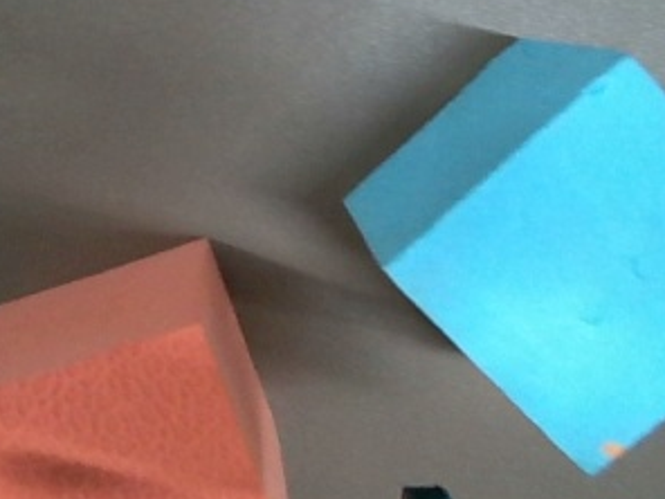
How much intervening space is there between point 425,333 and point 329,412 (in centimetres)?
3.3

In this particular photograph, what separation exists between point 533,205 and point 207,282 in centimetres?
7.4

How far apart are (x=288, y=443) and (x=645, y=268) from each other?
0.109 m

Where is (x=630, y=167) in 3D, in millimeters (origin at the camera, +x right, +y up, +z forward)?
(53, 15, 166)

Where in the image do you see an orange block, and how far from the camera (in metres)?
(113, 466), 0.168 metres

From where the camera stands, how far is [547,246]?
0.169m

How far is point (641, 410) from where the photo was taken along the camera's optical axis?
0.594 feet

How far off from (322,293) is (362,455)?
48 mm

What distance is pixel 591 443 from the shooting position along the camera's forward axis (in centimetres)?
18.2

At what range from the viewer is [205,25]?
0.674 ft

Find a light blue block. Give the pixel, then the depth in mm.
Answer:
[589,273], 171 mm

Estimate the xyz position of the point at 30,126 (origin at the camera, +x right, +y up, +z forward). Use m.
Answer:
(-0.075, 0.030, 0.208)

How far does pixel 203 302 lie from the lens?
7.00 inches

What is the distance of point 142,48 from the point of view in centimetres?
20.5

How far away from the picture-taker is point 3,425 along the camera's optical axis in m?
0.164

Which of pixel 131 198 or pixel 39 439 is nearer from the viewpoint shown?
pixel 39 439

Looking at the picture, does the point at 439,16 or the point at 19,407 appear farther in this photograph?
the point at 439,16

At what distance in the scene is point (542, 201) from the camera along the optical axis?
0.167 meters

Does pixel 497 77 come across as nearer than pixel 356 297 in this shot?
Yes
